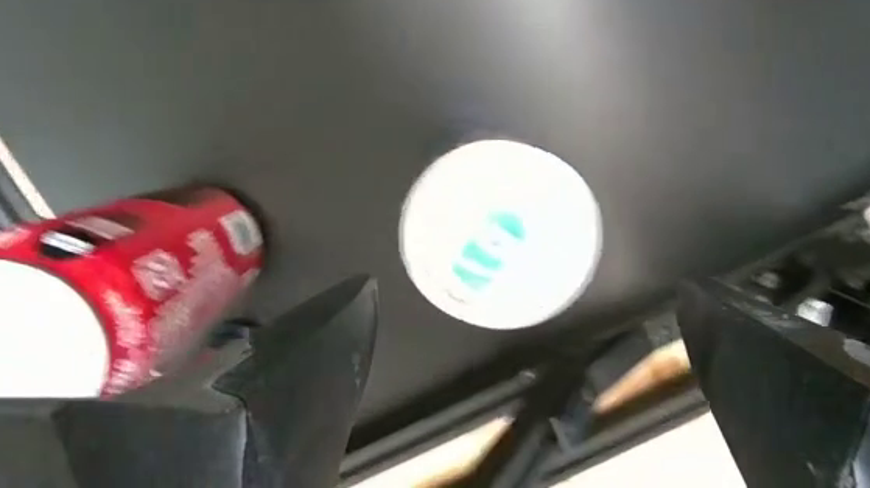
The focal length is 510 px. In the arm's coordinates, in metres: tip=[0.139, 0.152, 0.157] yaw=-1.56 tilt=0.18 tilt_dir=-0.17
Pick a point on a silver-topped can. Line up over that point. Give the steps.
Silver-topped can: pixel (501, 233)
Spot straight below the gripper: (503, 222)
Gap right in the picture ~ -0.001 m
Gap up in the picture ~ -0.005 m
Picture right, in the arm's axes = (cos(yaw), sin(yaw)) = (cos(-1.56), sin(-1.56)) = (0.011, -1.000)
Picture up, in the arm's axes = (-sin(yaw), cos(yaw)) = (1.000, 0.011)
Move = gap right * picture right + gap up * picture up = -0.001 * (0.011, -1.000) + (-0.005) * (1.000, 0.011) = (-0.005, 0.001) m
Target = tip + move = (0.139, 0.152) + (-0.005, 0.001) = (0.134, 0.153) m
Distance to move = sqrt((-0.005)**2 + 0.001**2) = 0.005 m
Lined up before moving (within 0.02 m)? 0.005 < 0.02, so yes
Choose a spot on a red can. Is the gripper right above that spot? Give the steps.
Red can: pixel (123, 278)
Spot straight below the gripper: (503, 222)
Gap right in the picture ~ -0.126 m
Gap up in the picture ~ -0.015 m
Picture right, in the arm's axes = (cos(yaw), sin(yaw)) = (cos(-1.56), sin(-1.56)) = (0.011, -1.000)
Picture up, in the arm's axes = (-sin(yaw), cos(yaw)) = (1.000, 0.011)
Move = gap right * picture right + gap up * picture up = -0.126 * (0.011, -1.000) + (-0.015) * (1.000, 0.011) = (-0.016, 0.126) m
Target = tip + move = (0.139, 0.152) + (-0.016, 0.126) = (0.123, 0.278) m
Distance to move = sqrt((-0.016)**2 + 0.126**2) = 0.127 m
Lined up (within 0.02 m)? 0.127 >= 0.02, so no
